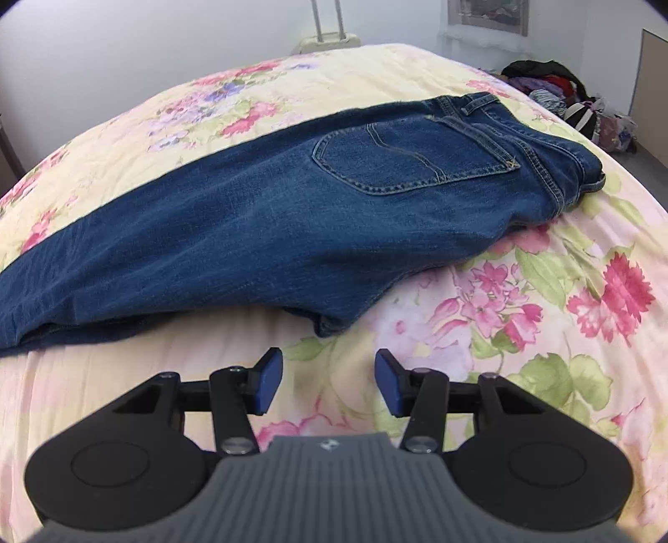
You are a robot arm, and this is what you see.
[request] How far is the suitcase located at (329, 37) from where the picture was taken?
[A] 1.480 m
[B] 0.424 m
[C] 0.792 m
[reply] A
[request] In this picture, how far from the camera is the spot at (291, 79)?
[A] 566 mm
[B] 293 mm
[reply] A
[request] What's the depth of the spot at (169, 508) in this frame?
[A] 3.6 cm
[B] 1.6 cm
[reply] A
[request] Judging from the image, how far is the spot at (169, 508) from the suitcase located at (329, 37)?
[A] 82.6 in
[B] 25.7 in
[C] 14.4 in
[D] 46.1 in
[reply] A
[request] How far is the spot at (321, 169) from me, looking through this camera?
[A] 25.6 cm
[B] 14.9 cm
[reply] A
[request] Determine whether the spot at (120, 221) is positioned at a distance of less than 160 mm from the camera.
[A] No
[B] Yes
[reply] A
